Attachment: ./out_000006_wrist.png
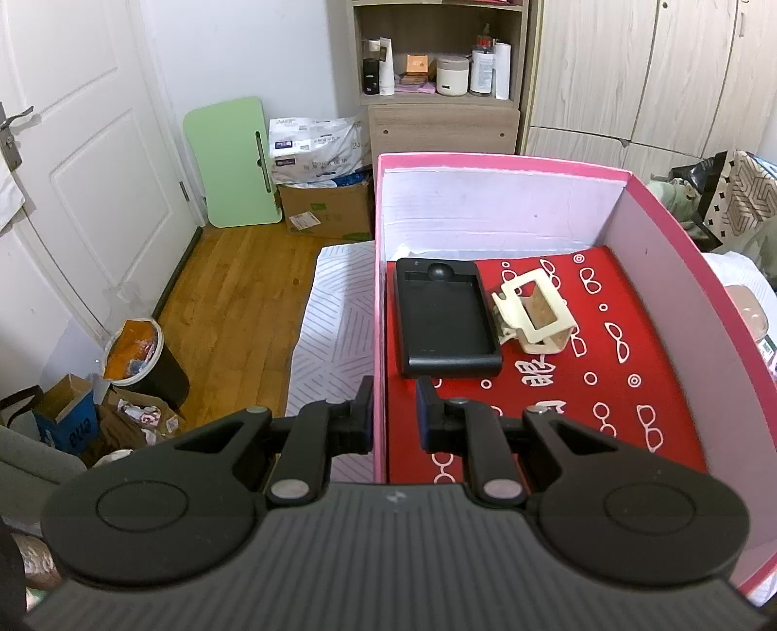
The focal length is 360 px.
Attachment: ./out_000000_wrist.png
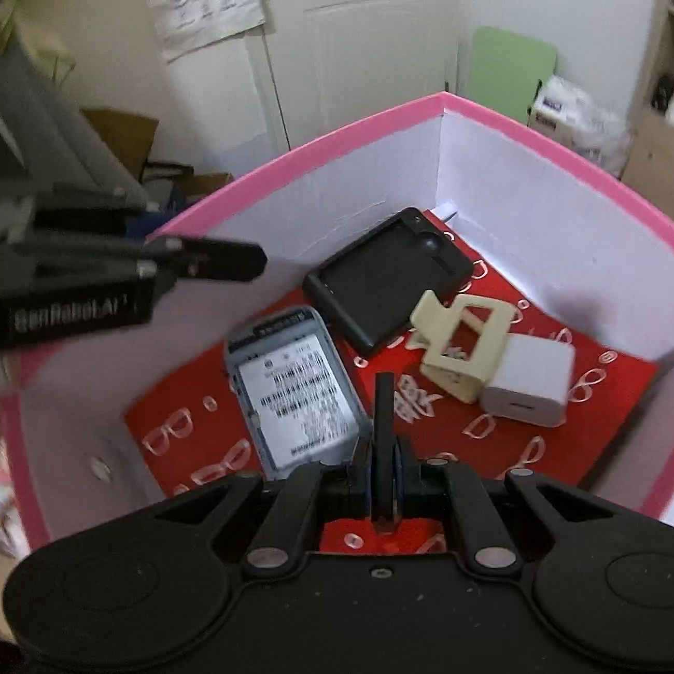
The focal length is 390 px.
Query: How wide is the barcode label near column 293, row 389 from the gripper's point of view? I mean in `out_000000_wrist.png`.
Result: 46 millimeters
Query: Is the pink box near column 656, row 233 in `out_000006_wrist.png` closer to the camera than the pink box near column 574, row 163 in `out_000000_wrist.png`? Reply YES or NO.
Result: NO
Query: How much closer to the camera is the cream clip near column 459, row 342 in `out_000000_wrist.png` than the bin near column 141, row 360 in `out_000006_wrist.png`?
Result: 591 millimeters
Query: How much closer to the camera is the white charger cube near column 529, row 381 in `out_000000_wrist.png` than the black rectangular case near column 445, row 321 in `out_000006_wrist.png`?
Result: 46 millimeters
